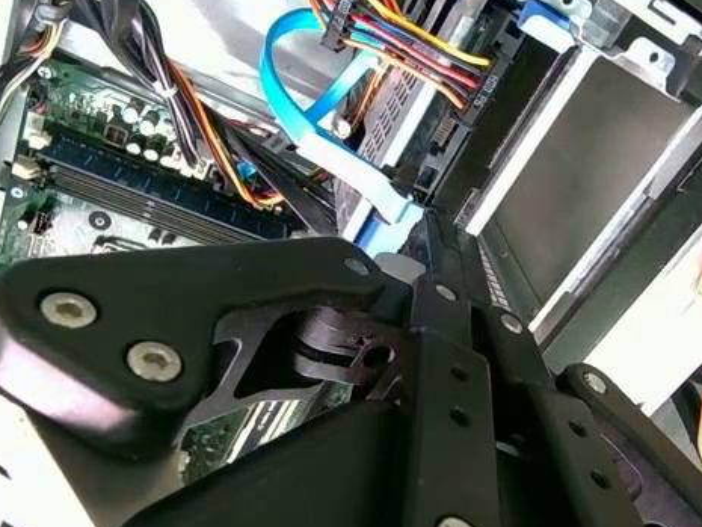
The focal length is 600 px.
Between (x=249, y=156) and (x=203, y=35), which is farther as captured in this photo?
(x=203, y=35)

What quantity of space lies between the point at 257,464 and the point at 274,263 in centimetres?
4.0

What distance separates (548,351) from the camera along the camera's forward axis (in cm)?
22.7

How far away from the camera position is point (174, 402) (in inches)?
2.70

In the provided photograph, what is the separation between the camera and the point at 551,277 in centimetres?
26.7

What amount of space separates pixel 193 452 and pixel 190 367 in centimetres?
39.9

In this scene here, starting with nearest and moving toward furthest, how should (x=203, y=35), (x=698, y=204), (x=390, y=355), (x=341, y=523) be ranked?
(x=341, y=523), (x=390, y=355), (x=698, y=204), (x=203, y=35)

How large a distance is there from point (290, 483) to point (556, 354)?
0.595ft

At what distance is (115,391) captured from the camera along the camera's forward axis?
2.61 inches

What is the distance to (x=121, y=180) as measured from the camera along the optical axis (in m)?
0.321

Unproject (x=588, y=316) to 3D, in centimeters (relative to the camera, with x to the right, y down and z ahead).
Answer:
(8.9, 2.0, 21.8)

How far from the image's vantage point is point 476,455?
0.076m

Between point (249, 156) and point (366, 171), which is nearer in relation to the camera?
point (366, 171)

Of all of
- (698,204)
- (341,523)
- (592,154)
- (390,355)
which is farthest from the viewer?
(592,154)

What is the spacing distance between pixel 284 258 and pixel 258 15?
0.256 meters

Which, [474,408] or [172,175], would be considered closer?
[474,408]

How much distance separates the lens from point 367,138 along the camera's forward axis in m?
0.256

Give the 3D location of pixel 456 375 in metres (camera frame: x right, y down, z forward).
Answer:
(0.017, 0.018, 0.093)

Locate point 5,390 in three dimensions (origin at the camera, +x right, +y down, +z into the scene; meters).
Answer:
(-0.039, 0.014, 0.070)

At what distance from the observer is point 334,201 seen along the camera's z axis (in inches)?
11.70

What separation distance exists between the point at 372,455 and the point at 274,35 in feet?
0.479

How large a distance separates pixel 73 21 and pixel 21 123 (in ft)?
0.200

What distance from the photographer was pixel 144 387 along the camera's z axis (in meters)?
0.068
